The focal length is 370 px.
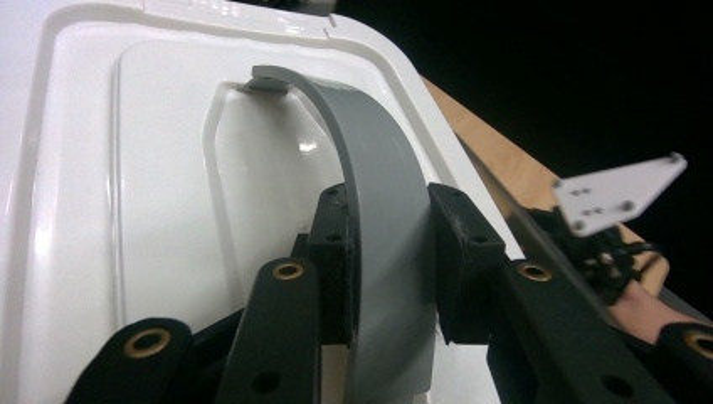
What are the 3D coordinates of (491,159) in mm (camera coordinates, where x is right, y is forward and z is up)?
(201, 541, 64)

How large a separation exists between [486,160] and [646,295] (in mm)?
294

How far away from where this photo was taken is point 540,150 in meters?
0.841

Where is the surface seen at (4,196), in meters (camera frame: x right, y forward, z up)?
(-0.093, 0.096, 0.002)

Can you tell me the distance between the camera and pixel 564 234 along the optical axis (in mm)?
302

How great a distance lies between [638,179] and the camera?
0.259m

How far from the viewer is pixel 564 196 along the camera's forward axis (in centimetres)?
27.4

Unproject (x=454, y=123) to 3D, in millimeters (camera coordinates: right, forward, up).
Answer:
(158, 587, 126)

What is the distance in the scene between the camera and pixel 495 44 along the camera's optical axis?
2.583 ft

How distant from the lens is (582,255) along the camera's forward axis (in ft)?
0.934

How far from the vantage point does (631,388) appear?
47mm

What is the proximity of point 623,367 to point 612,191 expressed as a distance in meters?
0.259

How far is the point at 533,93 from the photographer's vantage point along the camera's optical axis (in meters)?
0.788

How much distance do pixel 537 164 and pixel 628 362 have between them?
0.582m

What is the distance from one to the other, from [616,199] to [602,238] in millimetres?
29

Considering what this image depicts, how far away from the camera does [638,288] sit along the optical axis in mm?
273
